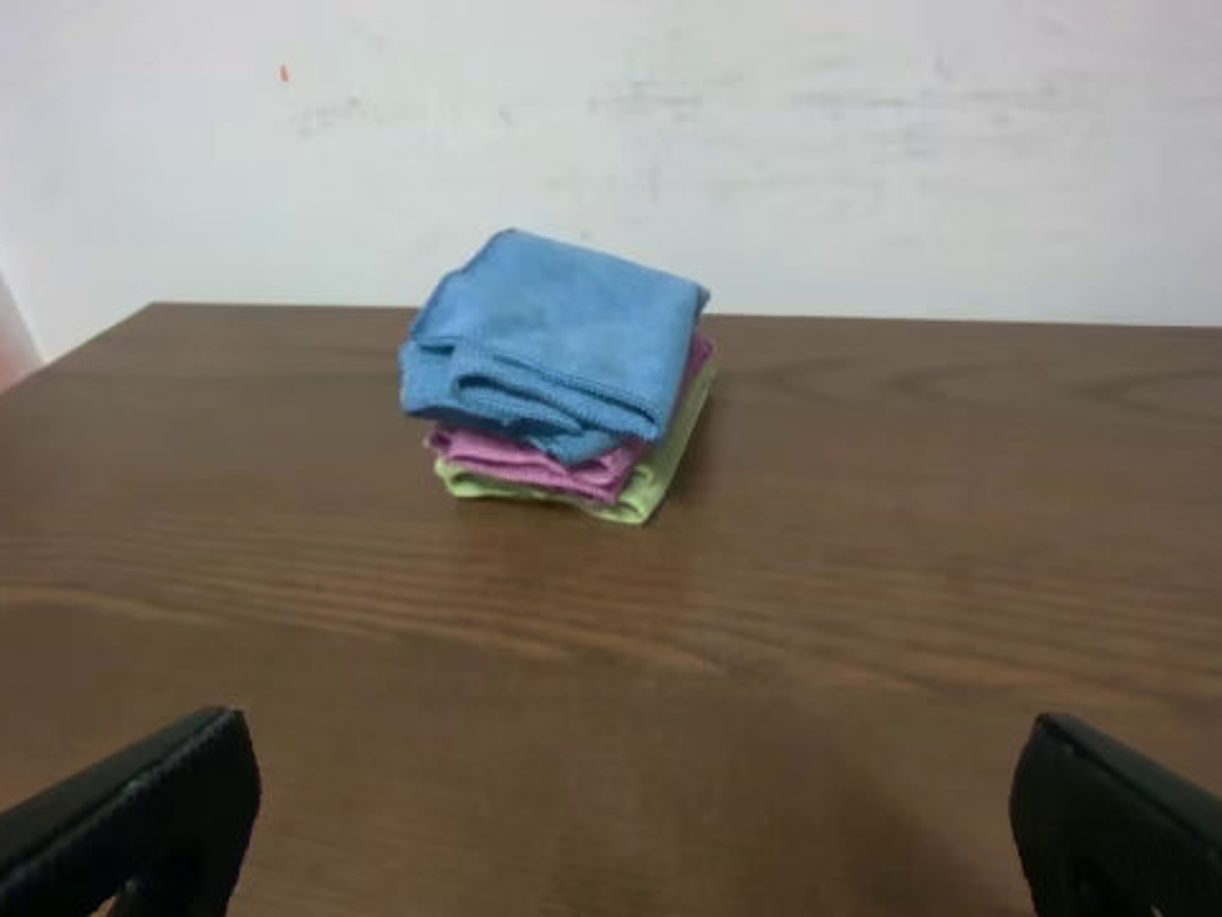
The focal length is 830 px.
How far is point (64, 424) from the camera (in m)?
0.530
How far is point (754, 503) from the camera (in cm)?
41.7
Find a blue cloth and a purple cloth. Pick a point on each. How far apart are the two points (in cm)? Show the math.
Blue cloth: at (546, 352), depth: about 37.5 cm
Purple cloth: at (495, 457), depth: about 38.9 cm
Difference in the image plane: about 5.4 cm
Depth difference = 38.9 - 37.5 = 1.4 cm
Distance = sqrt(difference in the image plane^2 + depth difference^2) = sqrt(5.4^2 + 1.4^2) = 5.6 cm
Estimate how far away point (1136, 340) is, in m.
0.549
